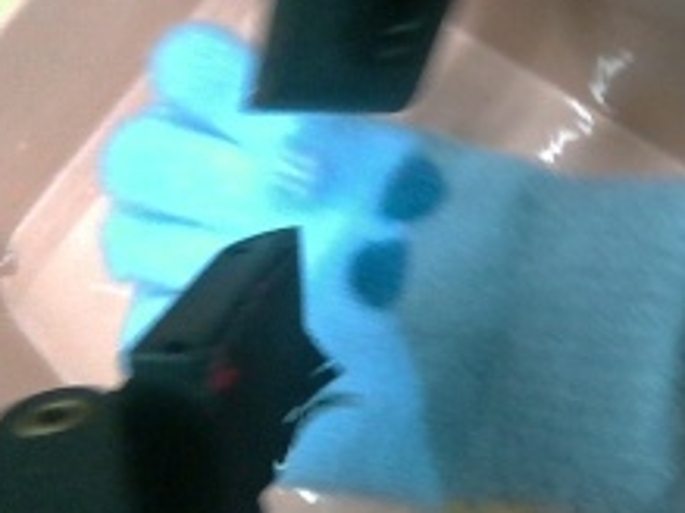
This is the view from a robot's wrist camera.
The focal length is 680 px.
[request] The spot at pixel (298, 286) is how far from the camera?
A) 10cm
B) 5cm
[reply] A
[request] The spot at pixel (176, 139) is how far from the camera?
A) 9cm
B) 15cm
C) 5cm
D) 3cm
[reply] B
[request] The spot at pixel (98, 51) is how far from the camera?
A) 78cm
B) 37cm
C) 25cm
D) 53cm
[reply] C
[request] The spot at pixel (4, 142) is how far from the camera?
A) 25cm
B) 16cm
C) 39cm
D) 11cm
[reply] A
